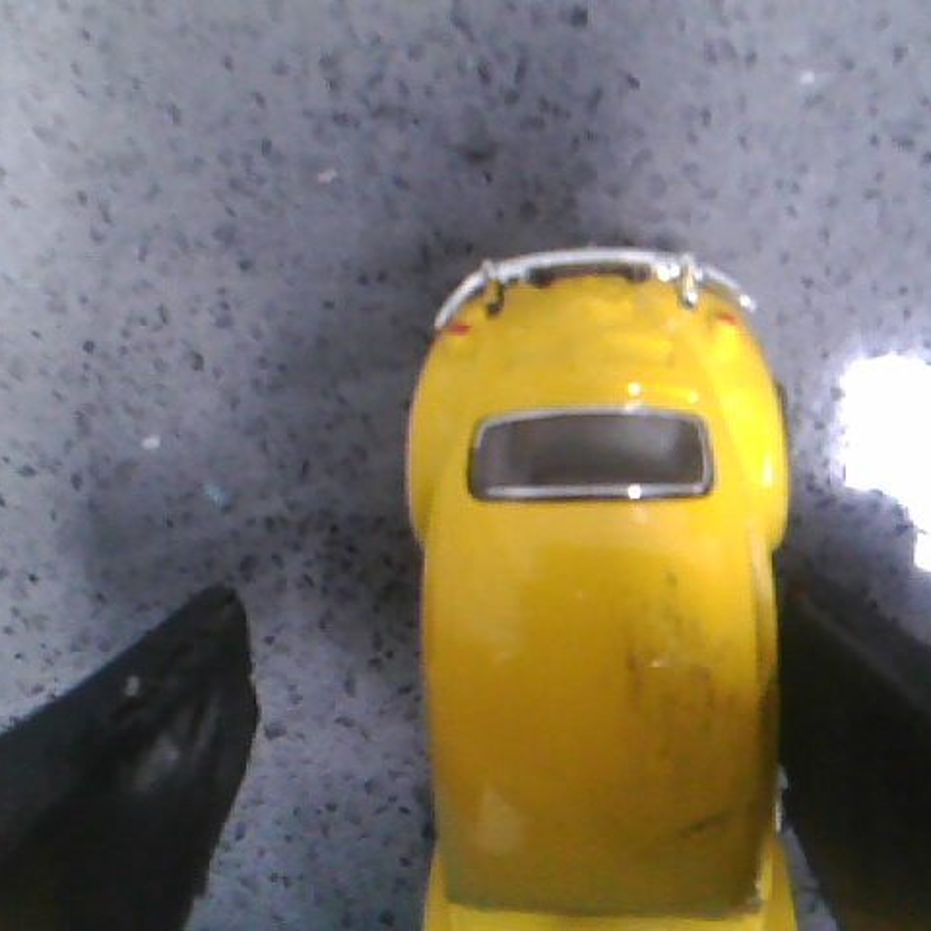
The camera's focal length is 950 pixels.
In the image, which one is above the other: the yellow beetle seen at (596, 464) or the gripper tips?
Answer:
the yellow beetle seen at (596, 464)
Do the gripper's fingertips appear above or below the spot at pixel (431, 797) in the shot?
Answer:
above
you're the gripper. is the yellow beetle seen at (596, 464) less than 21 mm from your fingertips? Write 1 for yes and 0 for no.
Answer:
0
